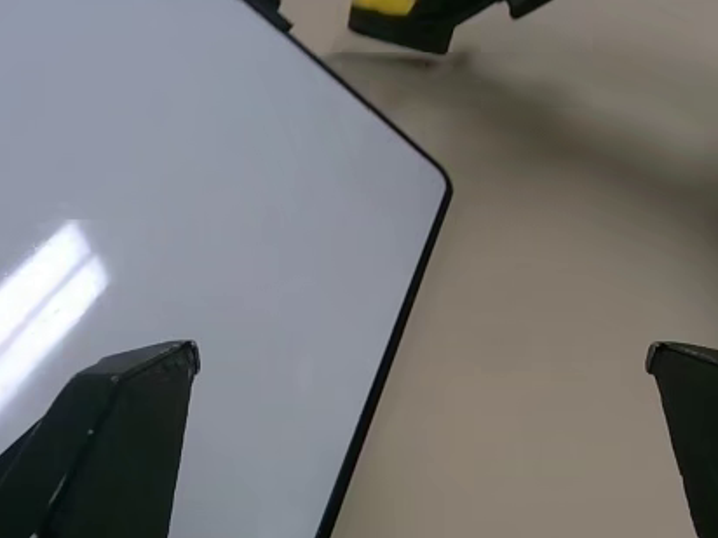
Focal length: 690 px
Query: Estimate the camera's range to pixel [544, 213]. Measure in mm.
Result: 335
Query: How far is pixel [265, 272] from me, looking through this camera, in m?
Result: 0.243
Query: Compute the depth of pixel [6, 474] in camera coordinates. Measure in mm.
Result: 63
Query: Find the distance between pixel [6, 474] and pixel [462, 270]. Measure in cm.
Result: 25.2
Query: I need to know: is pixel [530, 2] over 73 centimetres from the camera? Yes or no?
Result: no
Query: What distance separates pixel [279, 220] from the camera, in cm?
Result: 26.1
